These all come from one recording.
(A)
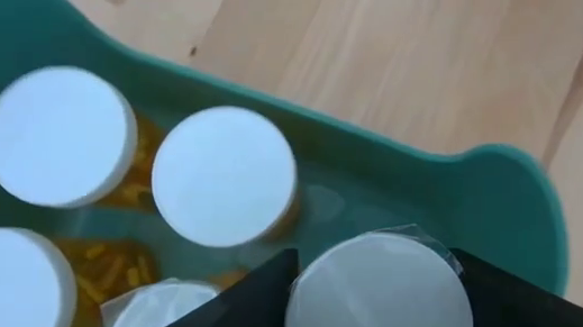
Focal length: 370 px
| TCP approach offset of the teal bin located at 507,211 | 17 millimeters |
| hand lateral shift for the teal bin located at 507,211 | 45 millimeters to the right |
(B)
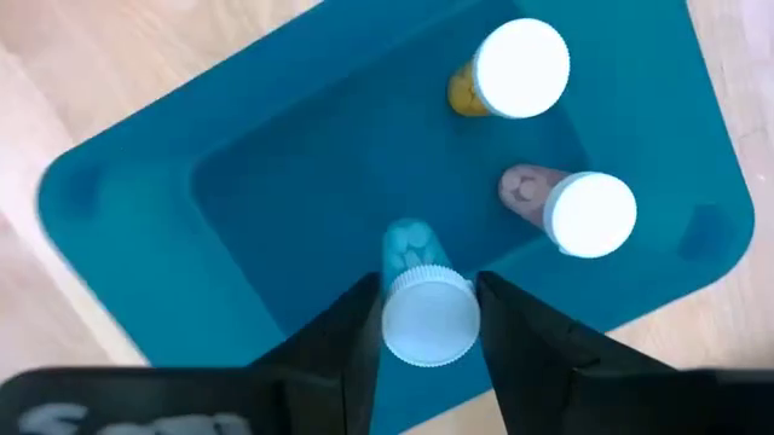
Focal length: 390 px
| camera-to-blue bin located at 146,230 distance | 142 millimeters |
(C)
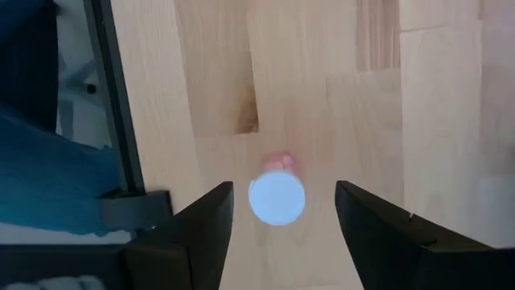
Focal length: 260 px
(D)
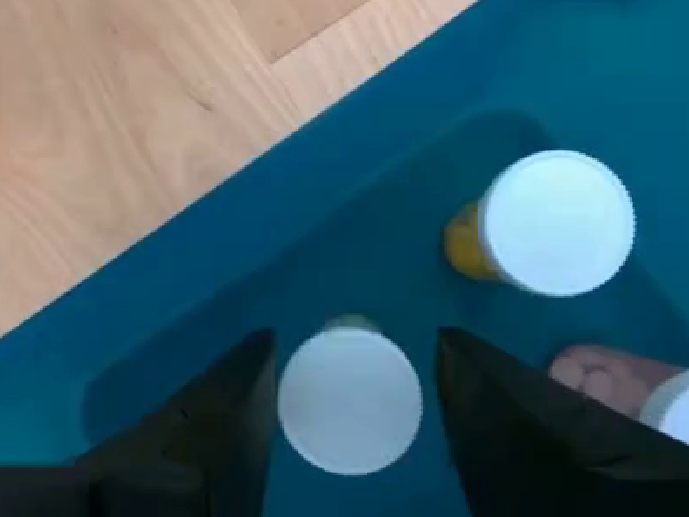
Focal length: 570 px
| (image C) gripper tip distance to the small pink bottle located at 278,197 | 15 millimeters |
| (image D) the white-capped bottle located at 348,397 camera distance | 100 millimeters |
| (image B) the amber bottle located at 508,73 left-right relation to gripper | Right |
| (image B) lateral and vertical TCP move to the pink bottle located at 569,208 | 43 millimeters to the right / 18 millimeters up |
